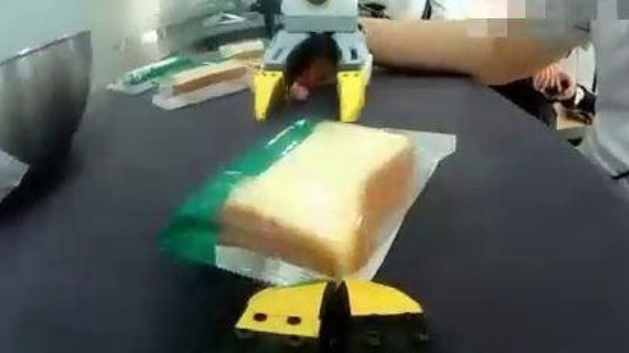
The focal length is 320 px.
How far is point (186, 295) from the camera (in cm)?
13.3
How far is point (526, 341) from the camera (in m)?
0.09
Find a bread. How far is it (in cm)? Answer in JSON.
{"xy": [317, 210], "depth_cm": 12.9}
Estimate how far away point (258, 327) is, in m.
0.08
